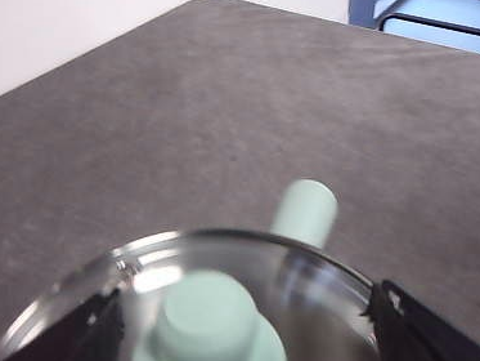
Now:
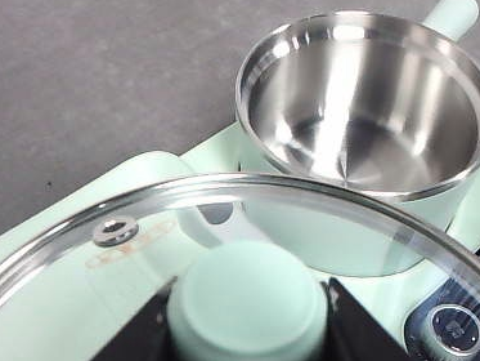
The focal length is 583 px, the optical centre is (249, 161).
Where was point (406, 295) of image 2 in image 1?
out of view
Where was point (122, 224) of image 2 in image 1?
moved
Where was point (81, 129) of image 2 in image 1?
out of view
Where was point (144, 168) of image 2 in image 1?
out of view
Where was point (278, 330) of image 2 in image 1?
moved
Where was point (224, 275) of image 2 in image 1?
moved
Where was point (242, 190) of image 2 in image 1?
moved
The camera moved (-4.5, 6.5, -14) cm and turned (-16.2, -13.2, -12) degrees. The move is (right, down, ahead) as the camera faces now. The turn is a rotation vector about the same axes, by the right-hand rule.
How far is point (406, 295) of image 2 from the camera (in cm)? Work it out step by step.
In image 1: out of view, so can't triangulate
Estimated depth ~ 34.9 cm
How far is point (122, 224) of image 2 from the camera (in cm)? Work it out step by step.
In image 1: it moved, so can't triangulate
Estimated depth ~ 17.2 cm
